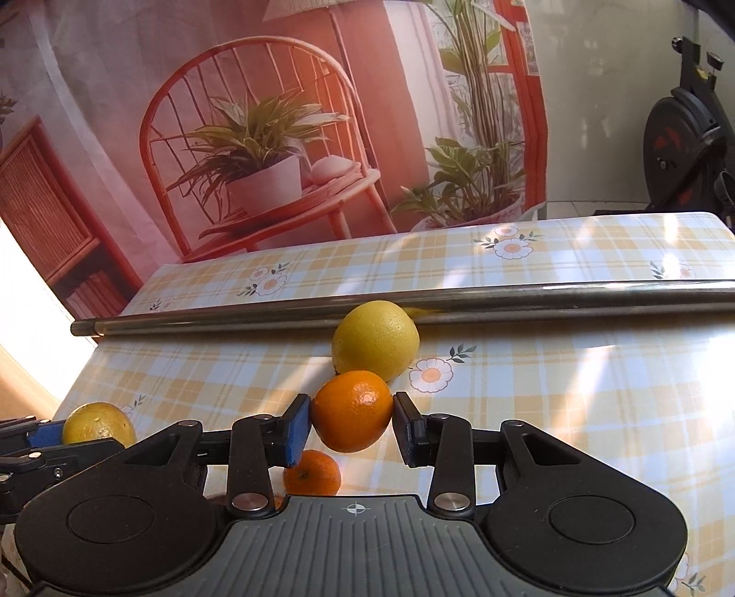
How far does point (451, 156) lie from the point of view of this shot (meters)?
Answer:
0.668 m.
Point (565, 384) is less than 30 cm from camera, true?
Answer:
Yep.
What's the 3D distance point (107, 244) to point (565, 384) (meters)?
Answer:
0.716 m.
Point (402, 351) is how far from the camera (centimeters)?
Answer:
21.8 cm.
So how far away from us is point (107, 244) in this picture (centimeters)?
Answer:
52.3 cm.
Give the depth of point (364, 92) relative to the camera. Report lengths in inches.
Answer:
21.0 in.
